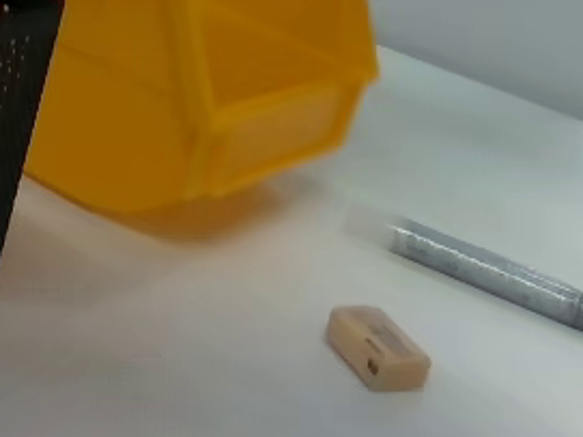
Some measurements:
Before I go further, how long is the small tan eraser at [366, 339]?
It's about 3.7 centimetres long.
